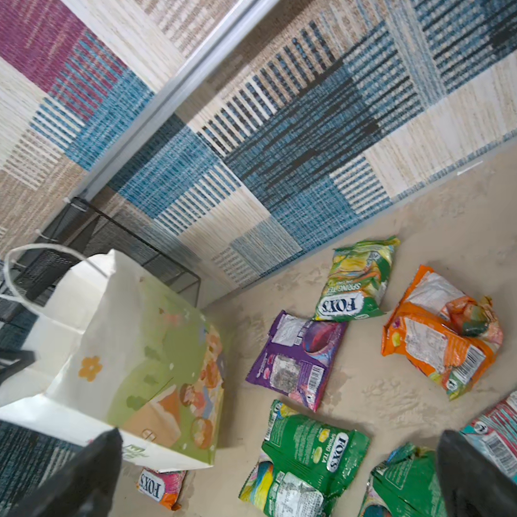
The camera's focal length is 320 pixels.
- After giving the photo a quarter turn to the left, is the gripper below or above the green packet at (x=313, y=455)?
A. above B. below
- B
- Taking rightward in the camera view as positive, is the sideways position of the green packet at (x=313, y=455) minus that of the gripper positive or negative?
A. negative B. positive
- B
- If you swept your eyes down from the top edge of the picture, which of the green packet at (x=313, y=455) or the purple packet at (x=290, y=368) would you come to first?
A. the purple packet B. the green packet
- A
